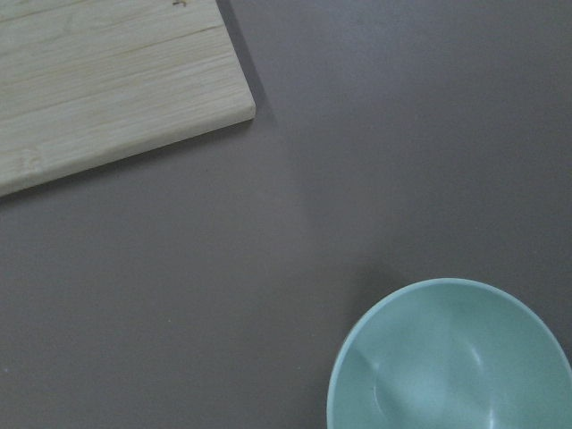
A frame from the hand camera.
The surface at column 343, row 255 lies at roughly 0.276 metres from the camera.
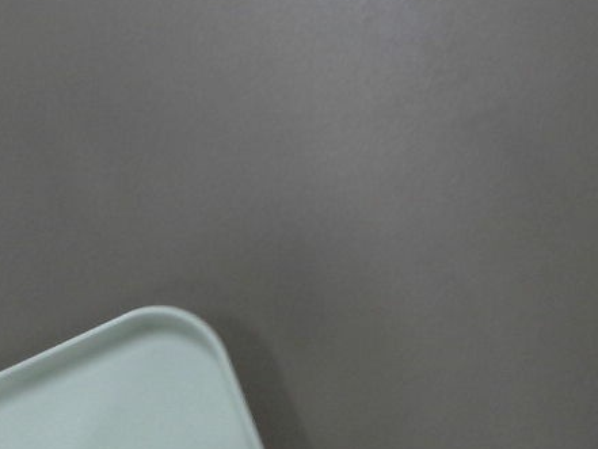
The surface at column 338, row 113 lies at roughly 0.288 metres from the camera.
